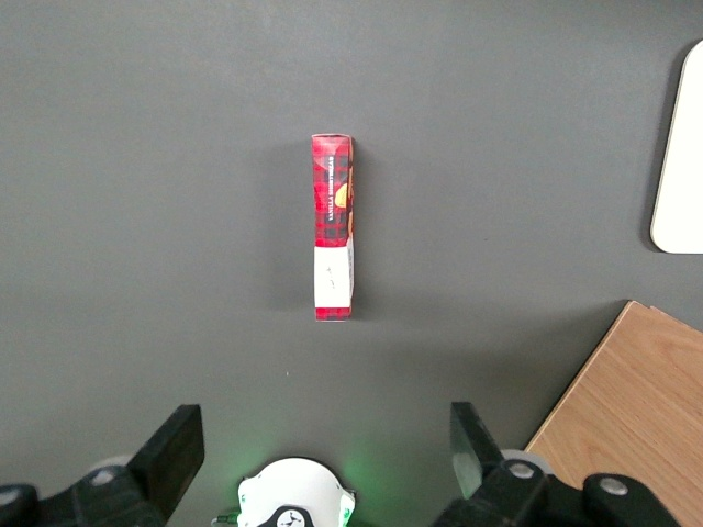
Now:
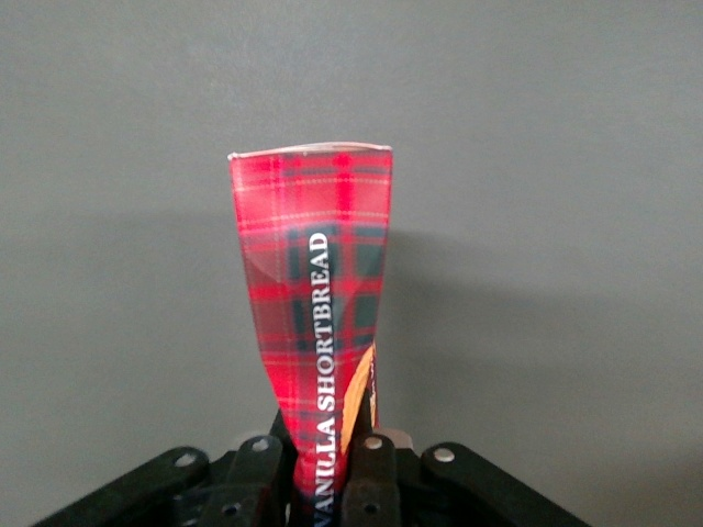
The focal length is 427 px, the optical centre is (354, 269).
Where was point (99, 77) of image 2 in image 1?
[215, 84]
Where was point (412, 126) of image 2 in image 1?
[390, 117]
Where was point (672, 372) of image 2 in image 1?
[543, 270]
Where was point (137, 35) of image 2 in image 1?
[238, 61]
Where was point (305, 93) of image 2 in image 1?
[330, 97]
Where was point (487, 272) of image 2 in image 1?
[432, 204]
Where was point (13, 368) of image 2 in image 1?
[153, 254]
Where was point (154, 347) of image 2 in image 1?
[236, 244]
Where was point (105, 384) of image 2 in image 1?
[205, 266]
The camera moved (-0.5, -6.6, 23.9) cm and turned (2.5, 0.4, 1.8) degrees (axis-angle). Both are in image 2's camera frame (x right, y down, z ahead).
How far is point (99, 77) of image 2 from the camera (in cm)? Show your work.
In image 1: (215, 84)
Lens distortion: small
Corrected for the turn = (215, 84) rotated by (-2.5, -0.4, -1.8) degrees = (209, 110)
Disparity in x = 209 - 99 = 110 px
Pixels from centre = 209 - 354 = -145 px
Depth = (focal length * move right - pixels from centre * move ahead) / disparity = (427 * (-0.5) - (-145) * 23.9) / 110 = (-213.5 - (-3465.5)) / 110 = 3252 / 110 = 29.6 cm
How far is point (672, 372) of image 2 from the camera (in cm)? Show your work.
In image 1: (543, 270)
Lens distortion: small
Corrected for the turn = (543, 270) rotated by (-2.5, -0.4, -1.8) degrees = (540, 283)
Disparity in x = 540 - 672 = -132 px
Pixels from centre = 540 - 354 = 186 px
Depth = (focal length * move right - pixels from centre * move ahead) / disparity = (427 * (-0.5) - 186 * 23.9) / (-132) = (-213.5 - 4445.4) / (-132) = -4658.9 / (-132) = 35.3 cm
